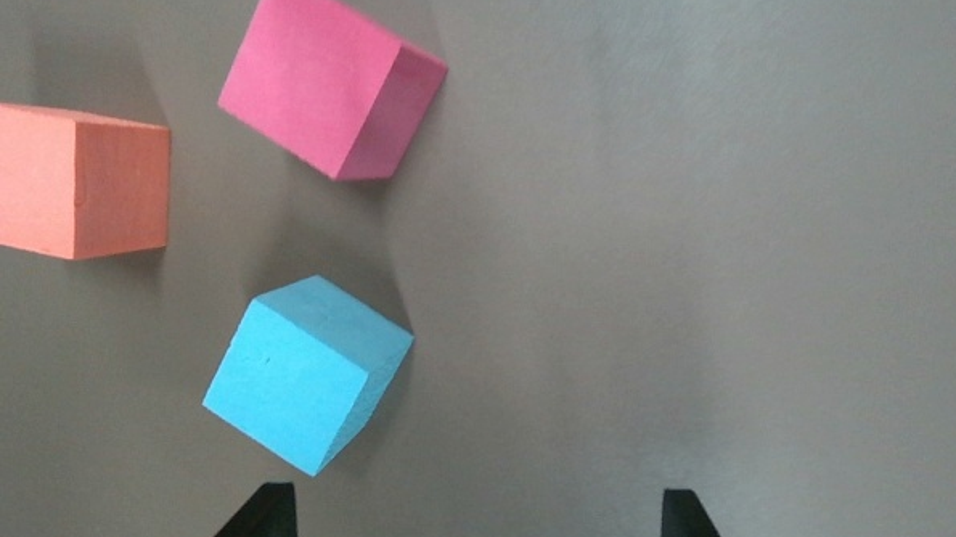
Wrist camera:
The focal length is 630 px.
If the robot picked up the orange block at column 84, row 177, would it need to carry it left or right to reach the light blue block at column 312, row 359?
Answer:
right
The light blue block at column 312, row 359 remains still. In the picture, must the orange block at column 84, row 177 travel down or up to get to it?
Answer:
down
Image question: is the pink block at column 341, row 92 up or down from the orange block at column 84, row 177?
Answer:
up
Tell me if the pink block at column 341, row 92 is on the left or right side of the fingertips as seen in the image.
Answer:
left
